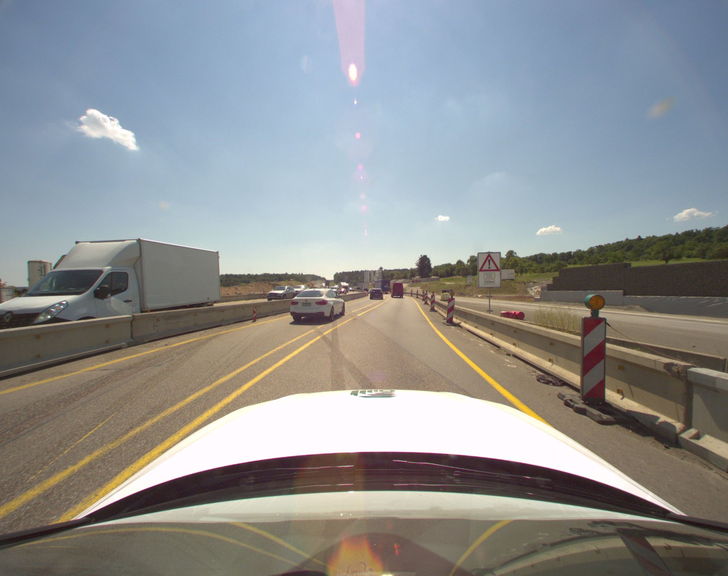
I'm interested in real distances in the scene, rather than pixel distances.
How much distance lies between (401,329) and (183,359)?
6.76 m

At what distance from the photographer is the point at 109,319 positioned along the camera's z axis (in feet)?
21.4

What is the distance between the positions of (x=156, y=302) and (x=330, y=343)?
6.63 m

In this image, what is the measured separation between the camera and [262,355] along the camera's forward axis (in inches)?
242

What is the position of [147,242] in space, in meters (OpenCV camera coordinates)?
(-7.55, -1.47, 9.29)

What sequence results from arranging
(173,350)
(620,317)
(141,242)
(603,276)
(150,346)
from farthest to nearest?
(603,276), (620,317), (141,242), (150,346), (173,350)

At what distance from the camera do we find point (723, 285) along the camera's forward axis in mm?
22421

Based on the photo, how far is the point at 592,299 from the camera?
32643 millimetres

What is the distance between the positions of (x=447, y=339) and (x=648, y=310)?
30.2 meters

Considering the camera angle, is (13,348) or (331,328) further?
(331,328)

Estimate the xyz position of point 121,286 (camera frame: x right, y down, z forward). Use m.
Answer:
(-7.22, 0.01, 7.94)

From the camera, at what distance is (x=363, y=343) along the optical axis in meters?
7.53

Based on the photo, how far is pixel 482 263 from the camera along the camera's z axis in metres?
15.5

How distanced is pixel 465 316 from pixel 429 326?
1.49 meters

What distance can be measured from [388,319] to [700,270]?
97.5ft

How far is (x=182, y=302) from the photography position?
34.6 feet

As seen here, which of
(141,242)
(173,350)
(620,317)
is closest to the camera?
(173,350)

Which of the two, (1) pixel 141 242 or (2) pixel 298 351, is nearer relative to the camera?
(2) pixel 298 351

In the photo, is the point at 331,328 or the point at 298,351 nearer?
the point at 298,351

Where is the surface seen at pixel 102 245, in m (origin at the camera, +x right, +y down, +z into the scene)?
(-9.20, -1.41, 9.41)

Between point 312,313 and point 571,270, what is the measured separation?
125 feet

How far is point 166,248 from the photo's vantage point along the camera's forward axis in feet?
32.3

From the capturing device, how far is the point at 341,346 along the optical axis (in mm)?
6986
